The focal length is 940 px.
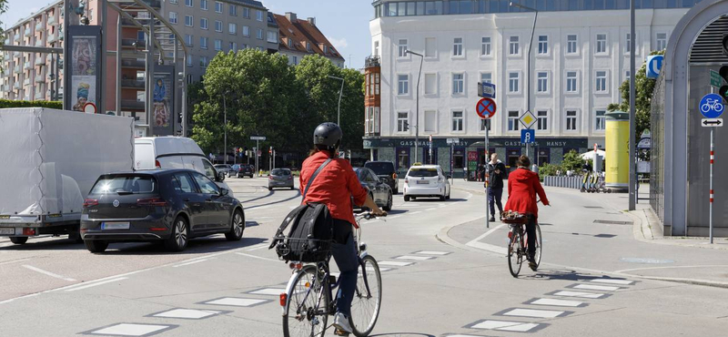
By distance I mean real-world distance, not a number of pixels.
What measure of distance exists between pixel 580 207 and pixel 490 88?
1157 centimetres

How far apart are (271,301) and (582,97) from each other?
68.3 metres

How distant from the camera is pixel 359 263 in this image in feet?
24.5

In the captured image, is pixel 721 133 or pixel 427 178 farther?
pixel 427 178

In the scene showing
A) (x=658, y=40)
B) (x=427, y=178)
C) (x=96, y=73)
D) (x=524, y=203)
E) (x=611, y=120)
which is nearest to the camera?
(x=524, y=203)

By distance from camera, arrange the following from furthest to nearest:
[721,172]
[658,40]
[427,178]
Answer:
[658,40], [427,178], [721,172]

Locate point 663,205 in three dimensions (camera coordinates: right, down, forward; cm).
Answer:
(605, 74, 1889)

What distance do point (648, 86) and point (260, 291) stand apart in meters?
54.4

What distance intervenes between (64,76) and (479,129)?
53.8 meters

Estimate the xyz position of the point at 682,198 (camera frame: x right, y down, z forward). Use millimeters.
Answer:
(6258, 580, 18375)

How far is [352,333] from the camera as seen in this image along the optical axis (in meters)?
7.91

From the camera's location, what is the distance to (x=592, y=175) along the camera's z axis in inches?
1839

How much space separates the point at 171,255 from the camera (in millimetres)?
15367

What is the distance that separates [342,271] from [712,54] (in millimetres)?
13240

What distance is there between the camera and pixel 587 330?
27.3 ft

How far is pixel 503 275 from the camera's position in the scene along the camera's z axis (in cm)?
1274

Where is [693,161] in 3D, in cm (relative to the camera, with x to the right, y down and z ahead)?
(644, -13, 1830)

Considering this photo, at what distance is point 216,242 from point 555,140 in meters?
60.4

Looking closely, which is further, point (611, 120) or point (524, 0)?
point (524, 0)

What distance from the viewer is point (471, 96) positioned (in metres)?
77.5

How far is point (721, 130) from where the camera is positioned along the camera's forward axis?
59.6 feet

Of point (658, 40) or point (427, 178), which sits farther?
point (658, 40)

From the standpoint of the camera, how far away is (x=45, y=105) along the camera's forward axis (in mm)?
58125
